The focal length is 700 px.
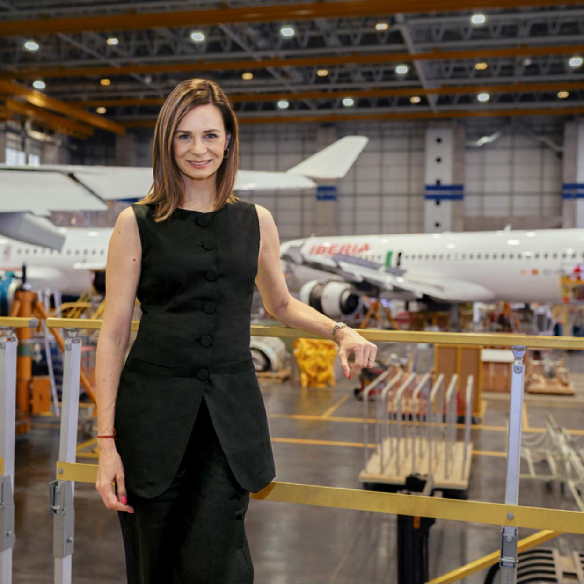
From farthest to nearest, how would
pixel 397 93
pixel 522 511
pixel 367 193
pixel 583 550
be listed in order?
pixel 367 193 > pixel 397 93 > pixel 583 550 > pixel 522 511

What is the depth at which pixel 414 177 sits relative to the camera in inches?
1405

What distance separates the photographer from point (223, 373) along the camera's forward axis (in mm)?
2150

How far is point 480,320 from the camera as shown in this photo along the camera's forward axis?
1208 inches

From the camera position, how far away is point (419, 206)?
117ft

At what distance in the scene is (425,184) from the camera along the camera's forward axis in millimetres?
35000

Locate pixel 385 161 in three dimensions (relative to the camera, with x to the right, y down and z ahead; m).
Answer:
(4.83, -6.75, 36.06)

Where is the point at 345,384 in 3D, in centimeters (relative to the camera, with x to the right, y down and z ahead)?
(115, 198, 1493)

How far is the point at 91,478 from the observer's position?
271cm

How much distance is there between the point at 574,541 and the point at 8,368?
5.40 m

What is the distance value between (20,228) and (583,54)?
2439 centimetres

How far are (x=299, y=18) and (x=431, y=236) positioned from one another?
8131mm

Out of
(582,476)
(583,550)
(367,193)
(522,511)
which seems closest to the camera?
(522,511)

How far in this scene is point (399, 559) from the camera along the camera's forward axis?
15.5ft

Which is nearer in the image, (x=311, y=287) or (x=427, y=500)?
(x=427, y=500)

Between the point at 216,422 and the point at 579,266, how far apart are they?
63.6ft

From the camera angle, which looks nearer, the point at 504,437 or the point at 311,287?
the point at 504,437

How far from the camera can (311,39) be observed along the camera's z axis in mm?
27109

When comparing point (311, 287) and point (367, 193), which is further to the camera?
point (367, 193)

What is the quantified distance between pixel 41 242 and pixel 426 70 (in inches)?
967

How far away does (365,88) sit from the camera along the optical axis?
32.4 m

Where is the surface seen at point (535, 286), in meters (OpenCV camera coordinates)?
(7.33, -0.16, 20.97)

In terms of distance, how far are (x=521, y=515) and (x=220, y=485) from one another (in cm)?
104
